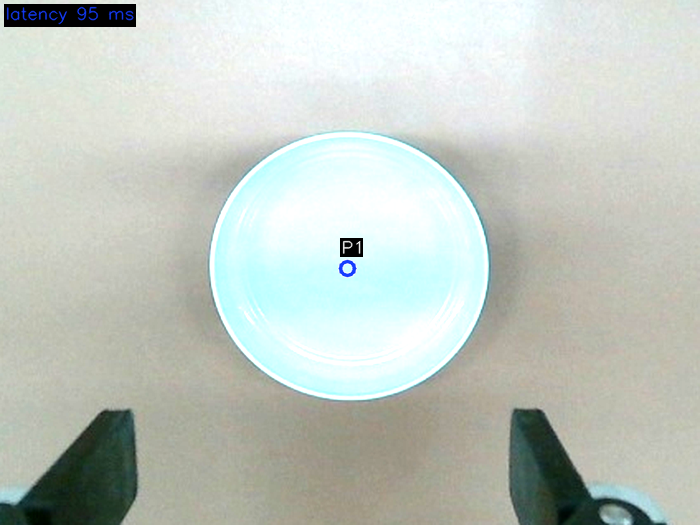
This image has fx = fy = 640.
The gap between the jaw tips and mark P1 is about 31.4 centimeters.
